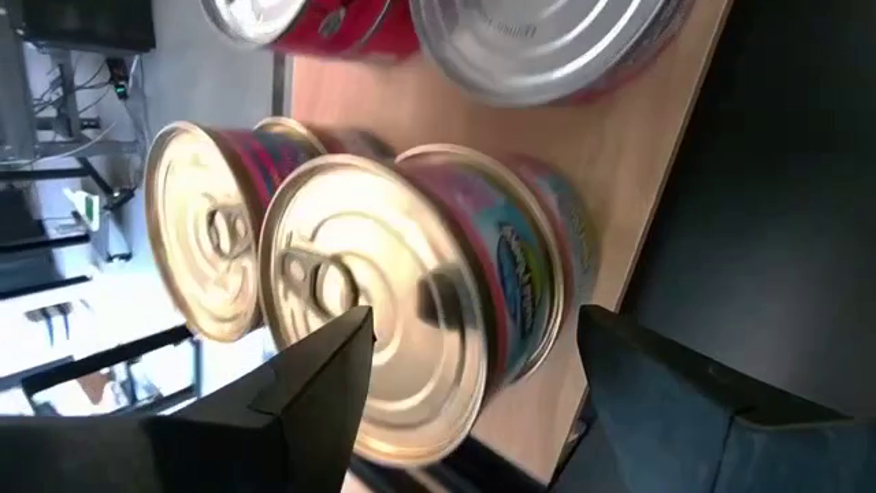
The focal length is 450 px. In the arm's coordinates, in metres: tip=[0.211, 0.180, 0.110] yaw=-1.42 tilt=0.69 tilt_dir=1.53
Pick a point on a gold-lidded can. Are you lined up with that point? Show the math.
Gold-lidded can: at (409, 308)
Going straight down, the gripper lands at: (487, 324)
Gap right in the image ~ -0.019 m
Gap up in the image ~ 0.002 m
Image right, in the arm's axes = (cos(yaw), sin(yaw)) = (cos(-1.42), sin(-1.42)) = (0.150, -0.989)
Image up, in the arm's axes = (-sin(yaw), cos(yaw)) = (0.989, 0.150)
Move = gap right * image right + gap up * image up = -0.019 * (0.150, -0.989) + 0.002 * (0.989, 0.150) = (-0.001, 0.019) m
New position = tip + move = (0.211, 0.180) + (-0.001, 0.019) = (0.210, 0.199) m
Length of the move = sqrt((-0.001)**2 + 0.019**2) = 0.019 m
Lined up (within 0.02 m)? 0.019 < 0.02, so yes
